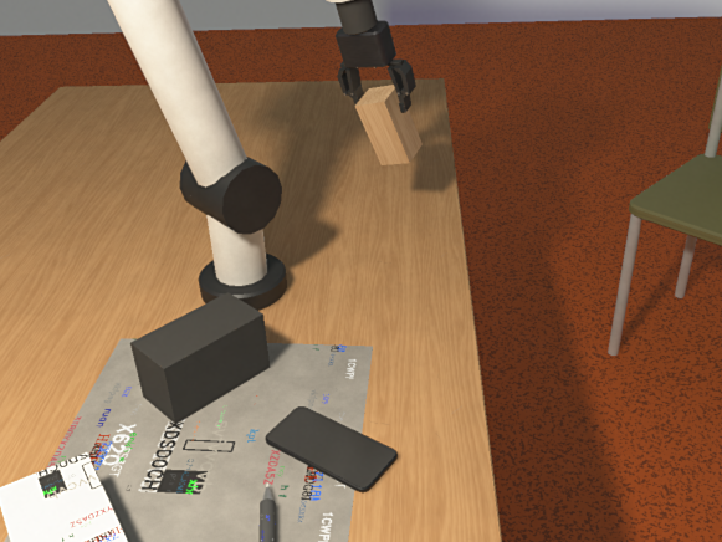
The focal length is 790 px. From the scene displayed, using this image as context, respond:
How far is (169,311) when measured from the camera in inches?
48.21

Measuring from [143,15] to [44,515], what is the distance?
0.579 m

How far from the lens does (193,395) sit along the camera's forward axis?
3.311 ft

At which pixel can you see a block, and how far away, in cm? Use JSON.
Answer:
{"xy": [388, 126], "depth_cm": 131.5}

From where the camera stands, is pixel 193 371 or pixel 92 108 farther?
pixel 92 108

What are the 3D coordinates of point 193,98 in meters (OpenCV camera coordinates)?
(-0.219, -0.225, 1.025)

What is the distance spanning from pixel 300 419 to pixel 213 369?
13.2 centimetres

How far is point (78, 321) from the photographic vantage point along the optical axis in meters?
1.210

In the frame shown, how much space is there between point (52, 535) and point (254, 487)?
0.226 meters

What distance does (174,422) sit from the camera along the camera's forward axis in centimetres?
100.5

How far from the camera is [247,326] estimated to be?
1.035 metres

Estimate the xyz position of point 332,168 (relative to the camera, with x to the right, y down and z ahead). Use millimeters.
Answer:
(-60, -215, 1652)

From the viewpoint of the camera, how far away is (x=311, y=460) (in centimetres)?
93.5

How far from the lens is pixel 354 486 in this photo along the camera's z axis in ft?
2.953

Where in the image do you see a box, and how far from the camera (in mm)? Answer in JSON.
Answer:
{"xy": [201, 356], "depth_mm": 995}

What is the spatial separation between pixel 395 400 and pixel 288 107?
1123 mm

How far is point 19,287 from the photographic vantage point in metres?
1.298

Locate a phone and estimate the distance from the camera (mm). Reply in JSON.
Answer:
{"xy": [332, 449], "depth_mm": 949}

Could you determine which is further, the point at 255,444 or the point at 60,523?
the point at 255,444

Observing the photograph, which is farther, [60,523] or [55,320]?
[55,320]
